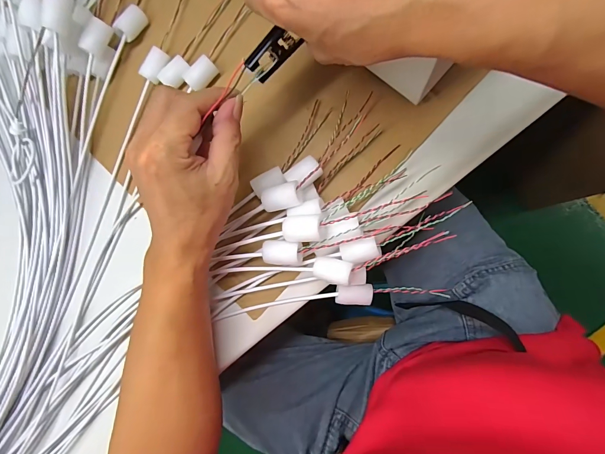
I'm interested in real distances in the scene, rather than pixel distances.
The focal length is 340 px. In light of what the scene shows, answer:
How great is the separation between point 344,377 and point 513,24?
458 millimetres

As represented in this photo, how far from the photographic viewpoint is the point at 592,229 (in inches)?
38.27

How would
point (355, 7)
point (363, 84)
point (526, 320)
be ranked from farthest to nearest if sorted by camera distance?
point (526, 320) > point (363, 84) > point (355, 7)

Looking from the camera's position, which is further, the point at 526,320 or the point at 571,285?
the point at 571,285

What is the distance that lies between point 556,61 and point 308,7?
12.7 centimetres

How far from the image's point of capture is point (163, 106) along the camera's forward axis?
239 mm

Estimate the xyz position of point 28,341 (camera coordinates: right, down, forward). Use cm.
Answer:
(-28.4, 11.9, 35.2)

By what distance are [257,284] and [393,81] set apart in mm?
233

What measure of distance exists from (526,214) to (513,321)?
0.730m

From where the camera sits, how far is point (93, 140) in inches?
14.67

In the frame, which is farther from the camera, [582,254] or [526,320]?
[582,254]

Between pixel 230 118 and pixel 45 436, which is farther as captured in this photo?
pixel 45 436

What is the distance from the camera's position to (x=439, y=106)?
32.3 centimetres

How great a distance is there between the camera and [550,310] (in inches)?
16.91

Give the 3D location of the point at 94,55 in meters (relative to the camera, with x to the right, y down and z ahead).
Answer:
(-0.213, -0.176, 0.348)

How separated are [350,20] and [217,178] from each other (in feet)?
0.437

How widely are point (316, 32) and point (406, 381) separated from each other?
377 millimetres

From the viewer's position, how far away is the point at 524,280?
0.421 meters

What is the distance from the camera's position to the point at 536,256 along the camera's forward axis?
3.423 feet

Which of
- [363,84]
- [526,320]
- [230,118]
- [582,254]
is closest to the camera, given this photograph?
[230,118]

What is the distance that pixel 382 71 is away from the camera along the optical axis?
1.055 ft

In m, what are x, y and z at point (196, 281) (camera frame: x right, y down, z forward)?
(-0.085, 0.044, 0.272)

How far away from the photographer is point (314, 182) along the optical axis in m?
0.326
